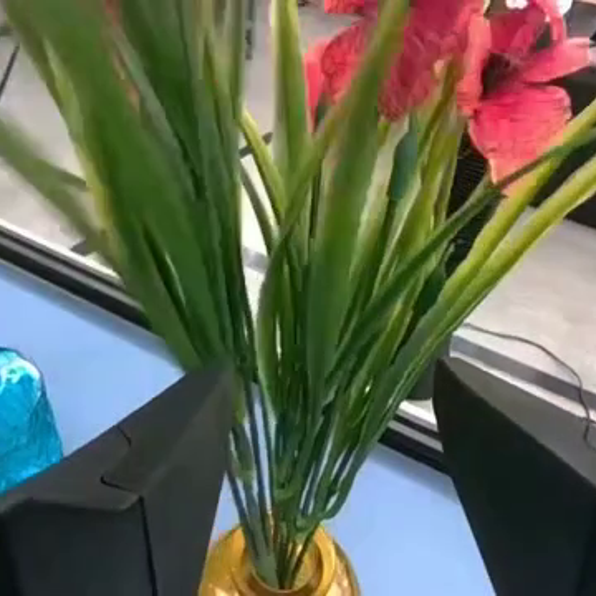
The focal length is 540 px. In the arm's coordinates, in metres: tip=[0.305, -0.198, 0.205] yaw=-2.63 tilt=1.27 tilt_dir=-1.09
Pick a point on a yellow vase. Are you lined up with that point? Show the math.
Yellow vase: pixel (333, 565)
Going straight down, the gripper lands at: (307, 572)
Error right in the picture ≈ 0.008 m
Error up in the picture ≈ 0.005 m
Picture right, in the arm's axes = (cos(yaw), sin(yaw)) = (cos(-2.63), sin(-2.63)) = (-0.872, -0.490)
Picture up, in the arm's axes = (-sin(yaw), cos(yaw)) = (0.490, -0.872)
Move = error right * picture right + error up * picture up = 0.008 * (-0.872, -0.490) + 0.005 * (0.490, -0.872) = (-0.005, -0.008) m
Goal = tip + move = (0.305, -0.198) + (-0.005, -0.008) = (0.300, -0.206) m
Length of the move = sqrt((-0.005)^2 + (-0.008)^2) = 0.009 m
Lined up (within 0.02 m)? 0.009 < 0.02, so yes
